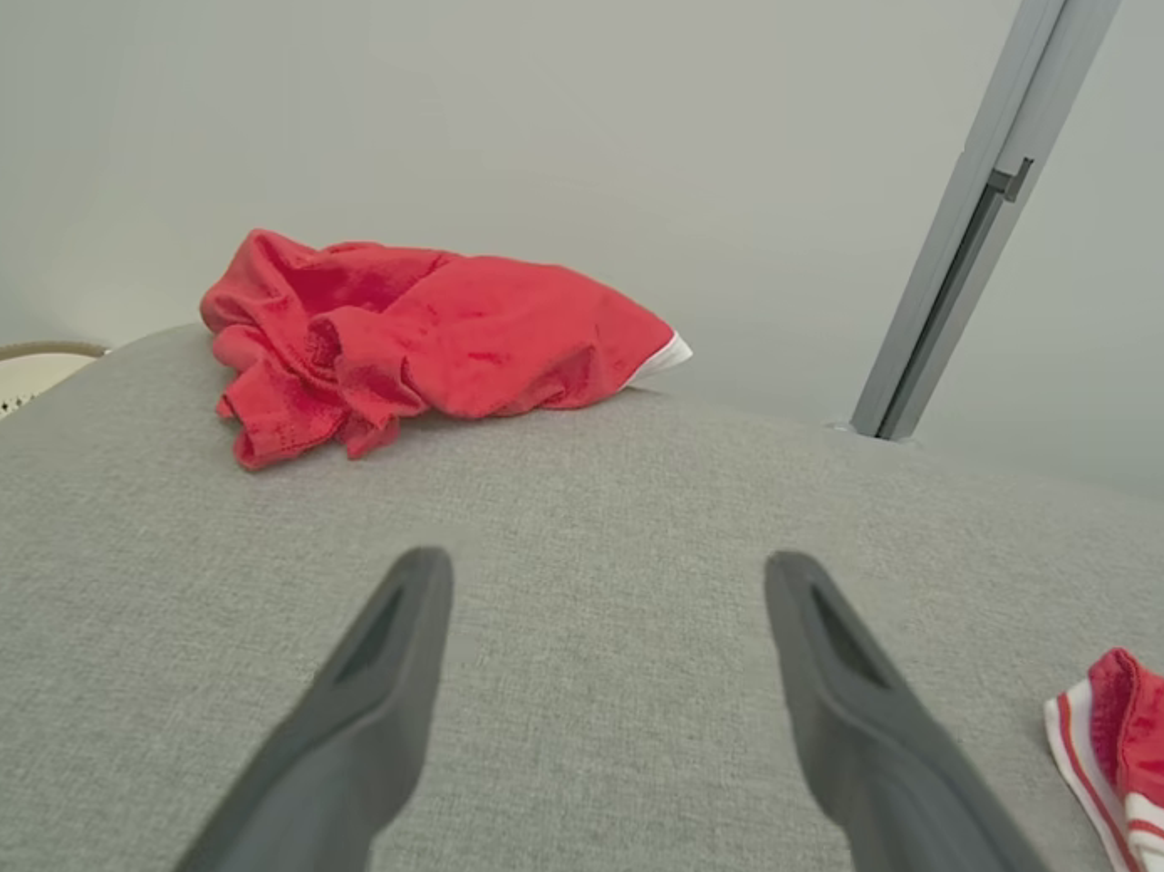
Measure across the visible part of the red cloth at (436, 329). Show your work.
Real span: about 22.8 cm
Edge pixels: (216, 353), (641, 308)
Apparent span = sqrt((641 - 216)^2 + (353 - 308)^2) = 427 px
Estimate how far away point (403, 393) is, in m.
0.36
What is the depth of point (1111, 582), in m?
0.39
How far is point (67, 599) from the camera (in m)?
0.27
